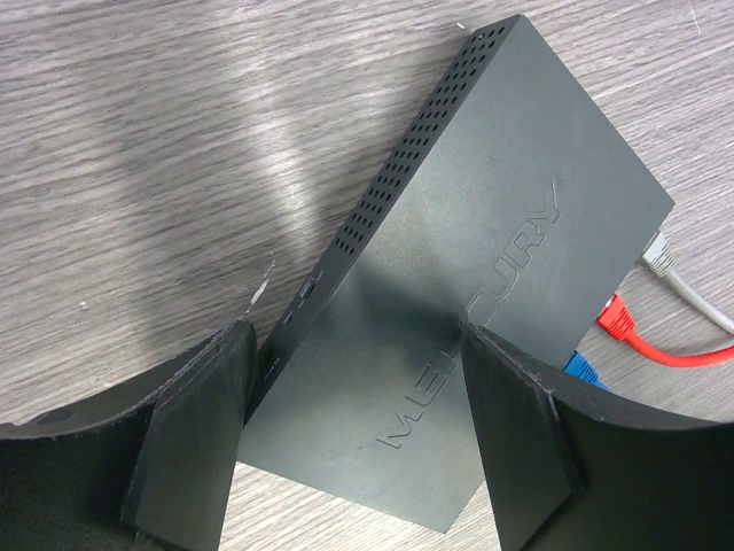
how much farther is the spot at pixel (x=351, y=455) compared to the spot at pixel (x=148, y=445)
(Unit: cm) Round it. Digits only.
Answer: 8
Tell me: the spot at pixel (x=371, y=373) or the spot at pixel (x=557, y=393), which is nearer the camera?
Answer: spot at pixel (x=557, y=393)
What is the distance between the camera and the spot at pixel (x=69, y=116) (cm)? Round it. Digits only.
Answer: 12
Taking 30 centimetres as the threshold, is the spot at pixel (x=703, y=201) beyond it from the camera?
Answer: no
Depth estimate for the spot at pixel (x=618, y=37), please. (Unit: cm) Round it. Digits only.
Answer: 17
The spot at pixel (x=371, y=373) to the spot at pixel (x=557, y=393), how far (cm)? Round it. Digits only.
Answer: 7
